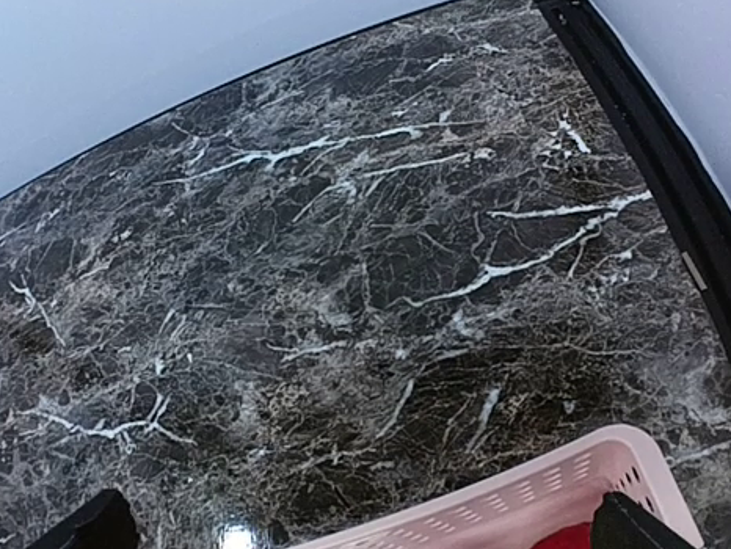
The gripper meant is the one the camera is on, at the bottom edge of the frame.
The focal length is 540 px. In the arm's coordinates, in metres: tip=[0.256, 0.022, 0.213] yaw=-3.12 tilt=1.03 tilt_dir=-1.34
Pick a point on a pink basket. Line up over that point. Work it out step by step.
Pink basket: at (458, 540)
Spot straight below the gripper: (488, 542)
Gap right in the picture ≈ -0.016 m
Gap up in the picture ≈ 0.002 m
Picture right, in the arm's axes = (cos(yaw), sin(yaw)) = (cos(-3.12), sin(-3.12)) = (-1.000, -0.022)
Picture up, in the arm's axes = (-sin(yaw), cos(yaw)) = (0.022, -1.000)
Move = gap right × picture right + gap up × picture up = -0.016 × (-1.000, -0.022) + 0.002 × (0.022, -1.000) = (0.016, -0.002) m
Goal = tip + move = (0.256, 0.022) + (0.016, -0.002) = (0.272, 0.020) m
Length of the move = √(0.016² + (-0.002)²) = 0.016 m
Already lined up (within 0.02 m)? 0.016 < 0.02, so yes
